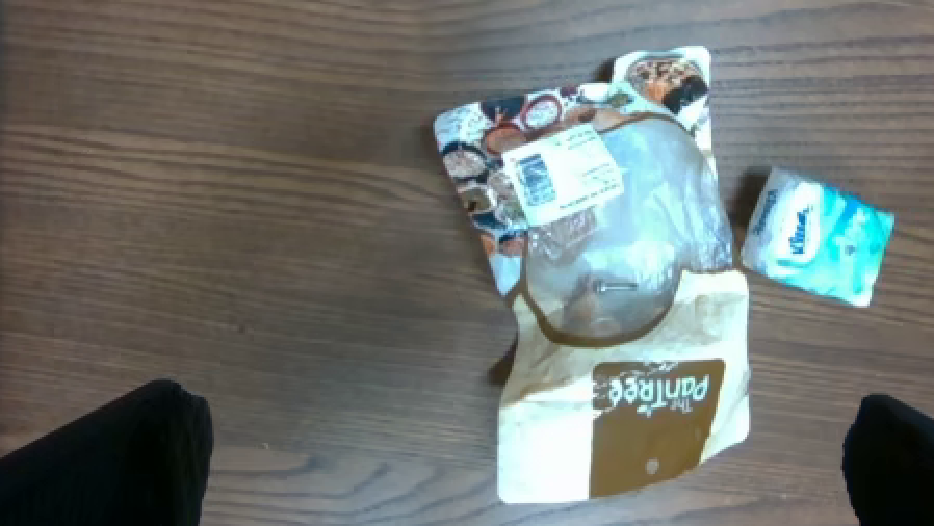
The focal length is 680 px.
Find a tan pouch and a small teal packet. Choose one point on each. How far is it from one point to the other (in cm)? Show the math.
Tan pouch: at (635, 402), depth ≈ 32.5 cm
Small teal packet: at (816, 233), depth ≈ 33.3 cm
Difference across the image ≈ 12.1 cm
Depth difference = 33.3 - 32.5 = 0.8 cm
Distance = √(difference across the image² + depth difference²) = √(12.1² + 0.8²) = 12.1 cm
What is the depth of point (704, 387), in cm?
33.5
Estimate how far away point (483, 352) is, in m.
0.37
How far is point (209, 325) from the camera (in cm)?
36.3
